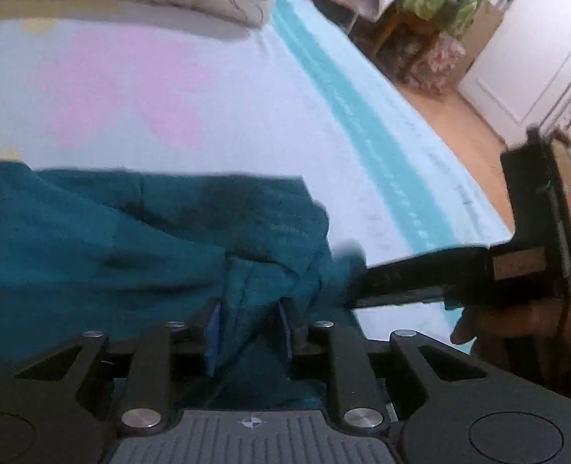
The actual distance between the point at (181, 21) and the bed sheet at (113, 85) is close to 0.284 meters.
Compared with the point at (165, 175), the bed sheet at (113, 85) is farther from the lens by 0.099 meters.
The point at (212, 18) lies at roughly 0.655 meters from the camera.
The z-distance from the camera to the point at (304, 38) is 0.777 meters.
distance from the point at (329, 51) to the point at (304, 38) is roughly 0.064 meters
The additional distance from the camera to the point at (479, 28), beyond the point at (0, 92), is 2.105 meters.
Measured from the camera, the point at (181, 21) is 0.593 meters away.
